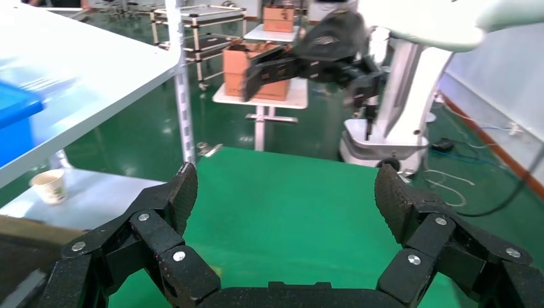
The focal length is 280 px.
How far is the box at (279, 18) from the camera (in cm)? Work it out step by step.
Physical size ≈ 28.2 cm
Opposite edges: (263, 18), (293, 19)
Size in pixels = √((293 − 263)² + (19 − 18)²) = 30 px
Distance = focal length × physical size / size in pixels = 280 × 28.2 / 30 = 263.2 cm
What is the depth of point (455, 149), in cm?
251.9
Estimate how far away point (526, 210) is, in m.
1.888
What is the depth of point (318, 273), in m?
0.517
